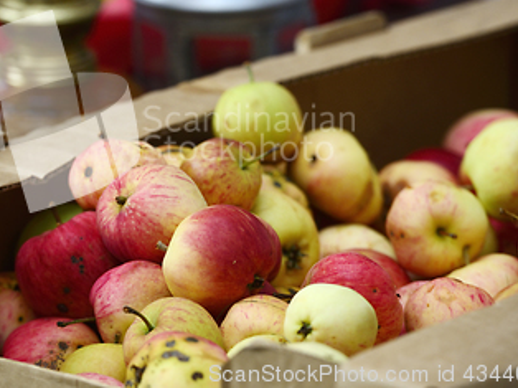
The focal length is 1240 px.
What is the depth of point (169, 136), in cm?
71.4
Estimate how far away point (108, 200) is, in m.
0.660
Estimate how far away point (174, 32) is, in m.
0.908
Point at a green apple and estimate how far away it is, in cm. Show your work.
Position in the image: (289, 235)
Edges: (273, 189), (302, 279)
Apparent size = √((302 - 273)² + (279 - 189)²) = 95 px
Physical size ≈ 5.3 cm
Distance = focal length × physical size / apparent size = 1240 × 5.3 / 95 = 69.2 cm
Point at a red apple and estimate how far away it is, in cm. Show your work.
Position in the image: (221, 256)
Edges: (165, 278), (277, 236)
Apparent size = √((277 - 165)² + (278 - 236)²) = 120 px
Physical size ≈ 6.0 cm
Distance = focal length × physical size / apparent size = 1240 × 6.0 / 120 = 62.0 cm
